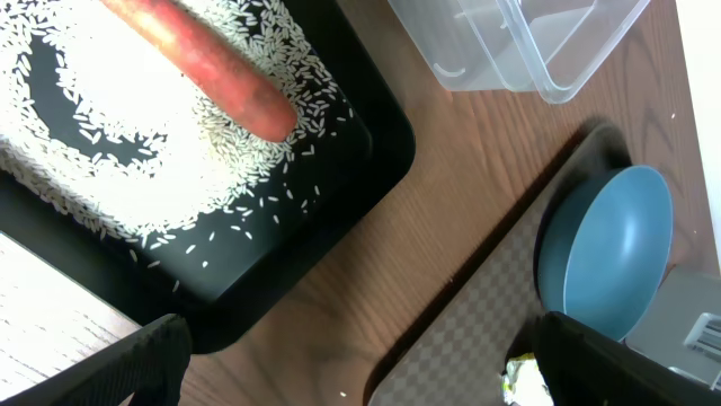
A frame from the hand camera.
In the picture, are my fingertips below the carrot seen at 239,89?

Yes.

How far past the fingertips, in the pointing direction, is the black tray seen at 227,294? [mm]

About 112 millimetres.

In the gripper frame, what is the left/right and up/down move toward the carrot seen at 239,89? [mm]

Left by 64 millimetres and up by 42 millimetres.

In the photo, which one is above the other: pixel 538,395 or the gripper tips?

The gripper tips.

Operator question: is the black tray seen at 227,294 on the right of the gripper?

No.

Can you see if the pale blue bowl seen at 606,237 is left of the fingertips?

No.

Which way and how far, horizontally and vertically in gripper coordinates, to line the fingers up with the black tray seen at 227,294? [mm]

Left by 86 millimetres and down by 82 millimetres.

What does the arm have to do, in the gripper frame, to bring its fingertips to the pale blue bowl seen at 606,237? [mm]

Right by 287 millimetres, down by 151 millimetres and forward by 296 millimetres.

